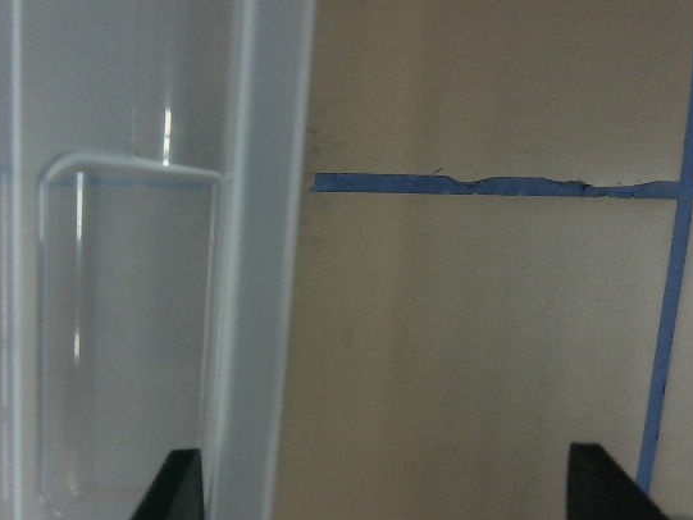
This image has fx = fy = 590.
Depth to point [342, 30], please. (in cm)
30.0
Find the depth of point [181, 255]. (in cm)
31.7
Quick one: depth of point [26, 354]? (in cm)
32.1
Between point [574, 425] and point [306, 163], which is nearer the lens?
point [306, 163]
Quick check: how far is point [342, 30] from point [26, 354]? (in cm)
24.1
